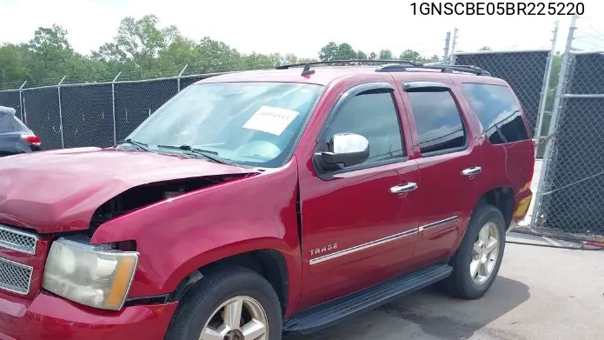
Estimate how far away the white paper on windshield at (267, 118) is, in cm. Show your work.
Edges: (242, 127), (298, 112)
Actual size ≈ 36.7 cm
Size in the image = √((298 - 242)² + (127 - 112)²) = 58 px
Focal length ≈ 580 px
Depth = focal length × actual size / size in the image = 580 × 36.7 / 58 = 367.0 cm
